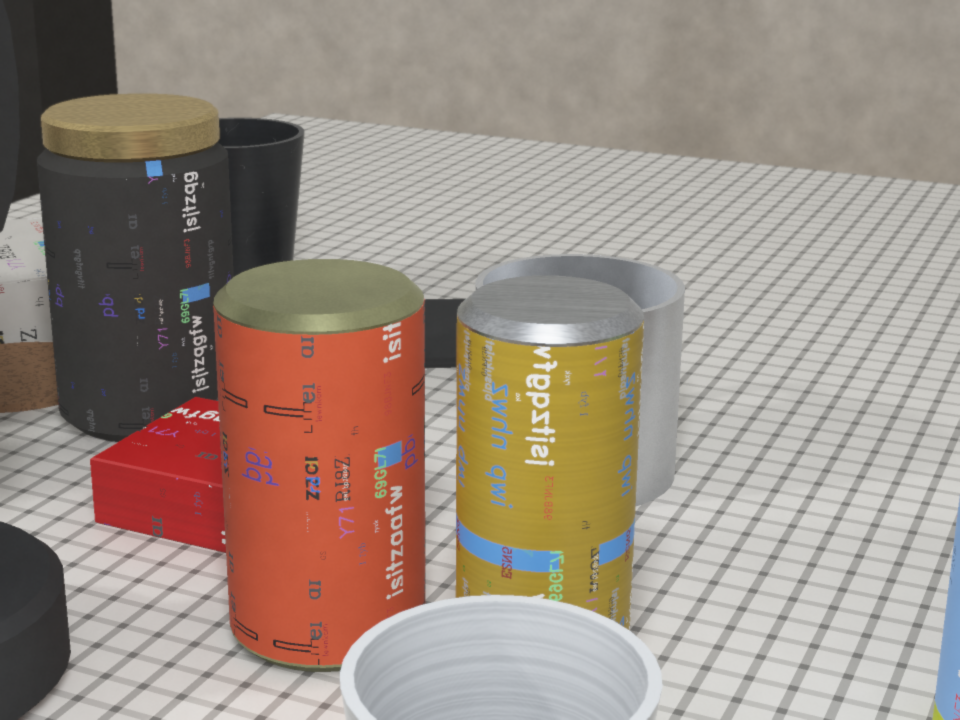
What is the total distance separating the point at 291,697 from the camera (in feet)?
1.656

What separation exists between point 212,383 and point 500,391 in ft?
0.929

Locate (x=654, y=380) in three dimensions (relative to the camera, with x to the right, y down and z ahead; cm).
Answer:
(6.8, 0.8, 62.4)

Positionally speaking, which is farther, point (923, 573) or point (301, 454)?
point (923, 573)

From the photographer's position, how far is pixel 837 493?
0.651 metres

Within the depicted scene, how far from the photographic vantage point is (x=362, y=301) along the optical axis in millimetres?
489

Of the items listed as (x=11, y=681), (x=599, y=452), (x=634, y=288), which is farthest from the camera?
(x=634, y=288)

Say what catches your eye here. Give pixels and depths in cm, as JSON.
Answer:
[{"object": "can", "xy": [321, 454], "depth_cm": 48.8}]

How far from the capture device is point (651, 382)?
2.044ft

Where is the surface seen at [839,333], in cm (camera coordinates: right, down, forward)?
(18.8, -1.4, 83.7)

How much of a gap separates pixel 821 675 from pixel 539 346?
0.549ft

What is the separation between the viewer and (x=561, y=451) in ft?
1.450

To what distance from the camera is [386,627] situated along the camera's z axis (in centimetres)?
36.9

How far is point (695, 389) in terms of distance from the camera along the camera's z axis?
0.760 m

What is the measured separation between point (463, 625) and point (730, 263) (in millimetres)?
606

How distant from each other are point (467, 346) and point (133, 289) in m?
0.260

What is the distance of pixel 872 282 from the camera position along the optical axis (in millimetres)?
922

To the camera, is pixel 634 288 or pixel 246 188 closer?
pixel 634 288
